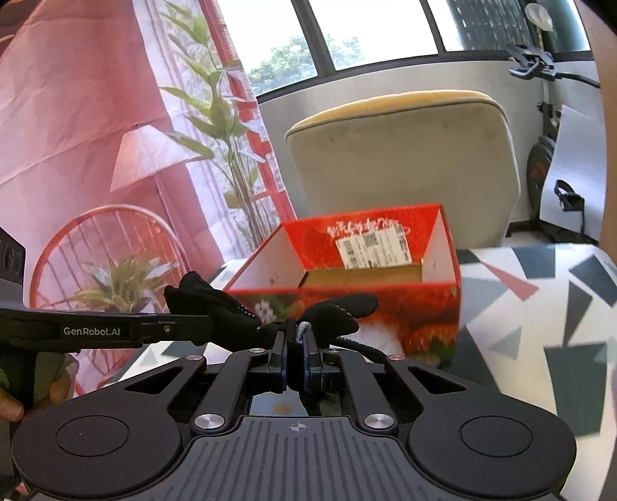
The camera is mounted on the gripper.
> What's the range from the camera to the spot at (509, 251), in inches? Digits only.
18.2
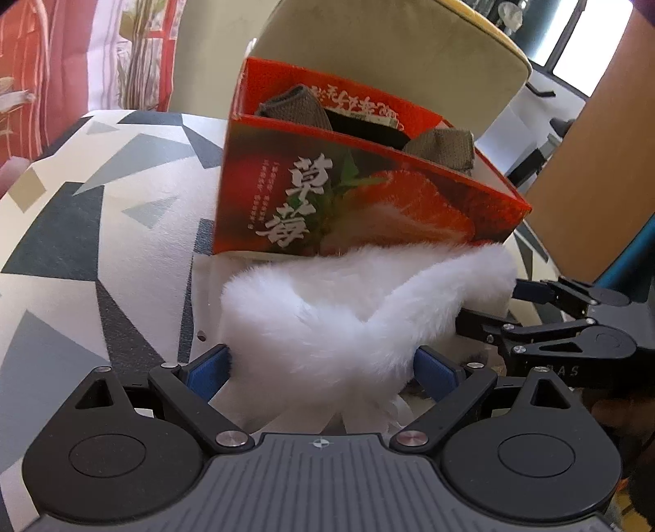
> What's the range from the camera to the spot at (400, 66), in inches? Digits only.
14.1
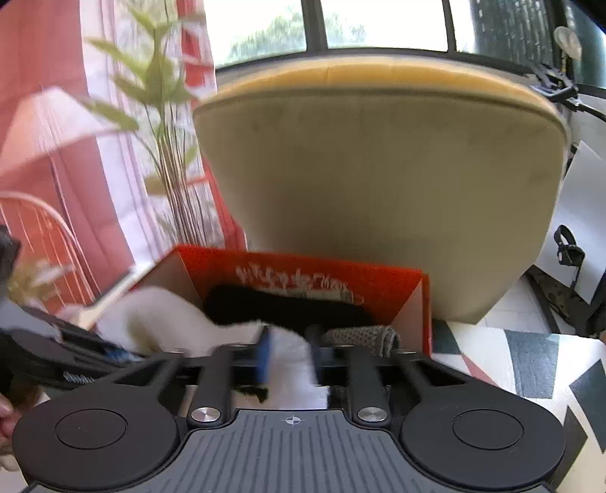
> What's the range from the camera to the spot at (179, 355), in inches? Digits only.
3.4
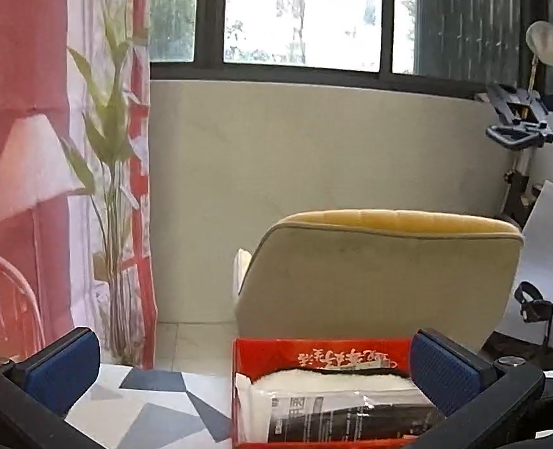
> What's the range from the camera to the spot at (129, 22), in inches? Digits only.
34.2
